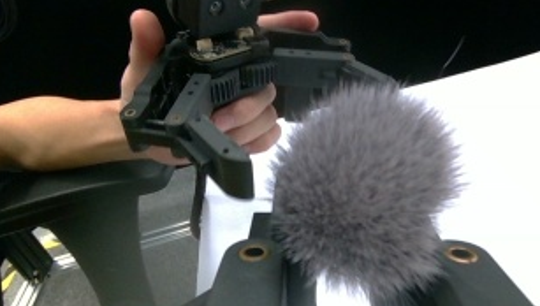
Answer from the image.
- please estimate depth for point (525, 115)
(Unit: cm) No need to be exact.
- 40 cm
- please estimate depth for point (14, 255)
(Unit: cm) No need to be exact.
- 141 cm
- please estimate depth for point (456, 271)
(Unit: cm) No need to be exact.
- 7 cm
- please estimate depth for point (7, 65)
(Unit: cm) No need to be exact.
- 106 cm
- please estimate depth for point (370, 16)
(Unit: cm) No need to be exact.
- 101 cm
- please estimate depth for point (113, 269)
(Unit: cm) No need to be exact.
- 46 cm
